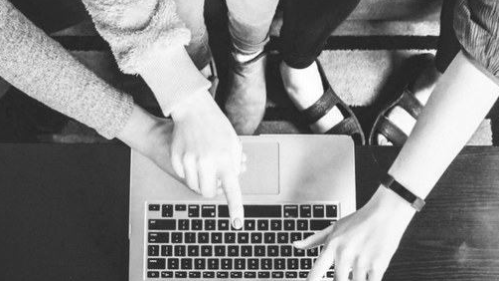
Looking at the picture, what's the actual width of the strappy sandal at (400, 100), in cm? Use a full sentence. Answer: To fit around the strappy sandal at (400, 100), the fingers should spread 9.5 centimeters.
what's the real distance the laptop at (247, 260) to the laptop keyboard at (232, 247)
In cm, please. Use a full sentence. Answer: The distance separating the laptop at (247, 260) and the laptop keyboard at (232, 247) is roughly 2.7 centimeters.
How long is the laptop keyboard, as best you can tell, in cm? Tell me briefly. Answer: Along its longest axis, the laptop keyboard measures 25.9 centimeters.
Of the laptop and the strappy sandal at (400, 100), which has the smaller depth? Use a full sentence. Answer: Comparing how far the laptop and the strappy sandal at (400, 100) are from the camera, the nearer is the laptop.
